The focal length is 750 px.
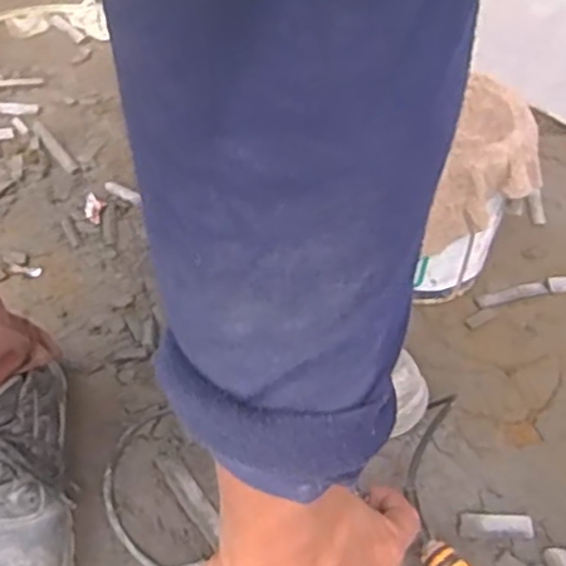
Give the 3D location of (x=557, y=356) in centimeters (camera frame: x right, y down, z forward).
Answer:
(30.2, 8.2, 83.0)

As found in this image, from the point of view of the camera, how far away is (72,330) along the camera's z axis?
0.84 metres

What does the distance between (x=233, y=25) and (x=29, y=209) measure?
89.0 cm

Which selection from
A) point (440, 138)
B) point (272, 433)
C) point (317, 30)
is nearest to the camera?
point (317, 30)

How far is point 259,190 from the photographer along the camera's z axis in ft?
0.59

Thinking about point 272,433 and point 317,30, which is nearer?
point 317,30

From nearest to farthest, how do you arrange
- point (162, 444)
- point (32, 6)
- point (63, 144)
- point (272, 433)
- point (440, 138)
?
point (440, 138), point (272, 433), point (162, 444), point (63, 144), point (32, 6)

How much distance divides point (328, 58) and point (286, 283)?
6.0 cm

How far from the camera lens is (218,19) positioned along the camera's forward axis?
0.526ft

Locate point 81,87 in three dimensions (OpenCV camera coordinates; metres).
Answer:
(-0.318, -0.306, 1.190)

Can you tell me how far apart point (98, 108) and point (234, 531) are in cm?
96.8

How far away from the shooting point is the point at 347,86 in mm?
158

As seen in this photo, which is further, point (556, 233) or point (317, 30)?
point (556, 233)

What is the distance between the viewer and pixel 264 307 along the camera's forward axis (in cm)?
20.1

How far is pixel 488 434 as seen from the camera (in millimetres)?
760

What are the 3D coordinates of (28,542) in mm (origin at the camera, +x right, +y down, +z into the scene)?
(-215, 219, 609)

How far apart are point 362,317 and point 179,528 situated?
53.4 centimetres

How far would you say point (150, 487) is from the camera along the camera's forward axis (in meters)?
0.71

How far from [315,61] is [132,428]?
64.8 cm

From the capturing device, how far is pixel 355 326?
21.2 cm

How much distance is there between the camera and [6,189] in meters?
1.01

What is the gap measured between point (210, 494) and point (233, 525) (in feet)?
1.42

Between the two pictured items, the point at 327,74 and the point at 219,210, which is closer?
the point at 327,74
